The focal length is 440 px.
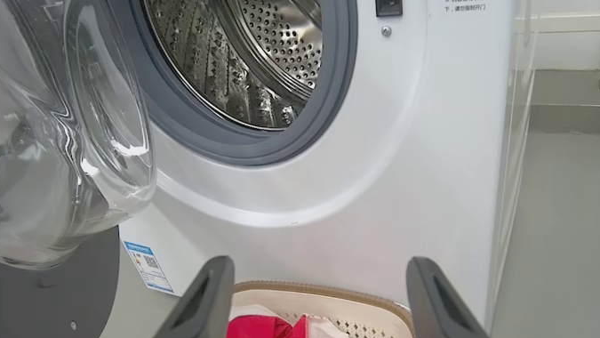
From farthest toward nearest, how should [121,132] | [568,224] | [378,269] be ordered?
1. [568,224]
2. [378,269]
3. [121,132]

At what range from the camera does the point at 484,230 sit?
15.00 inches

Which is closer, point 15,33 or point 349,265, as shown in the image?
point 15,33

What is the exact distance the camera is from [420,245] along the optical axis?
425 mm

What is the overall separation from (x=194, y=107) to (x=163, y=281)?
1.114 ft

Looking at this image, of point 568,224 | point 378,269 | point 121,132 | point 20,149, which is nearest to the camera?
point 20,149

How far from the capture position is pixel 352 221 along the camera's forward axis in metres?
0.453

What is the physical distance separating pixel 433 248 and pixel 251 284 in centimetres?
24.2

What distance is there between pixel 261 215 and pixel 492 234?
0.884 ft

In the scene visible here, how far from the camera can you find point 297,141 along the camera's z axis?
455 mm

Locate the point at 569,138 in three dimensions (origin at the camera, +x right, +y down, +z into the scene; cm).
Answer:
(58.1, -6.6, 93.3)

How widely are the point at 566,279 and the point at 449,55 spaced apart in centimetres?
46.7

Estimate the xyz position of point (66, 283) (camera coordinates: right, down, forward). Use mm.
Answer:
(-166, 81, 305)

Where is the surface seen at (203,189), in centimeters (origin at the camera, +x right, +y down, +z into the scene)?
(-12.7, 2.8, 57.2)

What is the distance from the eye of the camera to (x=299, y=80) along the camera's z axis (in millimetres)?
643

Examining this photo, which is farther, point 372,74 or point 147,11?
point 147,11

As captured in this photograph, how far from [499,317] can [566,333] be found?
82mm

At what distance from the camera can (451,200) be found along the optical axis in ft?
1.255

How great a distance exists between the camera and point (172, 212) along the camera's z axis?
60.7 cm

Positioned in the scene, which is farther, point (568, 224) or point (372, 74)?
point (568, 224)

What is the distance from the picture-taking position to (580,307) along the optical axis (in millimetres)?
566

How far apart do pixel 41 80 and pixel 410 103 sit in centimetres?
27.8

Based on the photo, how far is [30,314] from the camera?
0.263 m
